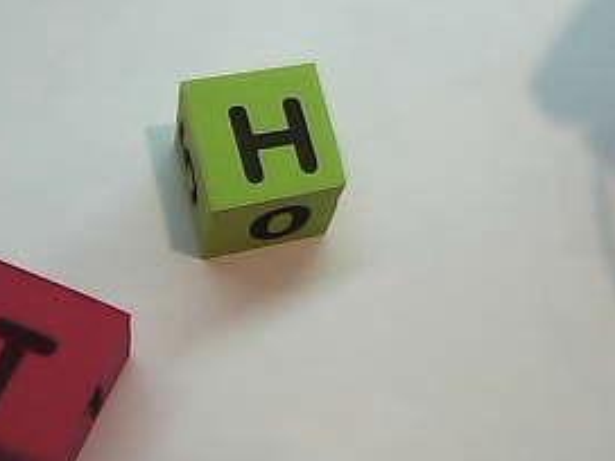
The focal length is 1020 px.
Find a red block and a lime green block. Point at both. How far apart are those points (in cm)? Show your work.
Red block: at (14, 376), depth ~ 31.1 cm
Lime green block: at (261, 163), depth ~ 36.2 cm
Gap across the image ~ 9.1 cm
Depth gap = 36.2 - 31.1 = 5.1 cm
Total distance = sqrt(gap across the image**2 + depth gap**2) = sqrt(9.1**2 + 5.1**2) = 10.4 cm
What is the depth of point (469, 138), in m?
0.446
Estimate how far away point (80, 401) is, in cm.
31.4
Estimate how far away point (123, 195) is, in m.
0.396
